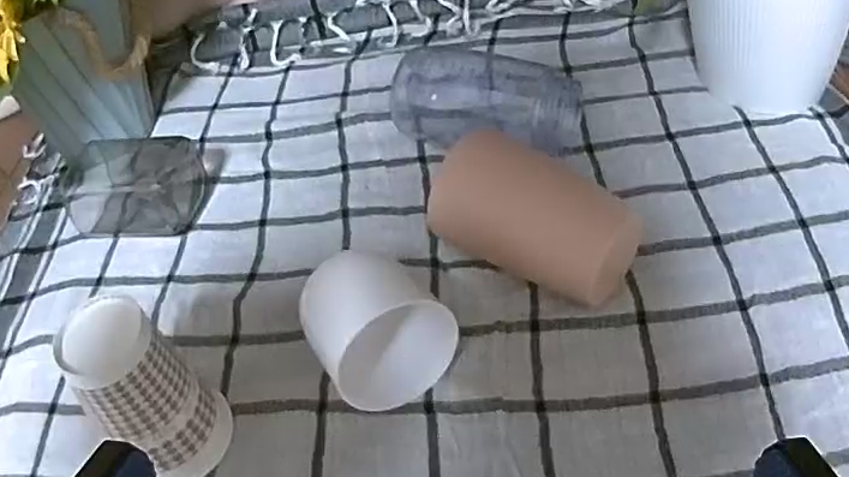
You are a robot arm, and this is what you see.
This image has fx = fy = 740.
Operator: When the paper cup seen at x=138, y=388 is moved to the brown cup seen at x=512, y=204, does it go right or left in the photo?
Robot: right
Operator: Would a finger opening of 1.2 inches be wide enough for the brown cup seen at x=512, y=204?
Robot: no
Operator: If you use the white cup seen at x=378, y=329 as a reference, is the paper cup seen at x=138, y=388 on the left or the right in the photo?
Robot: left
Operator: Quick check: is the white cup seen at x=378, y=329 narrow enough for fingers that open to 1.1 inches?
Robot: no
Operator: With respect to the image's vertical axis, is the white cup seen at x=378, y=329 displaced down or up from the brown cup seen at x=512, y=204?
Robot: down
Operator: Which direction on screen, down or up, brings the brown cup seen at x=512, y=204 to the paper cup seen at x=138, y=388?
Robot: down
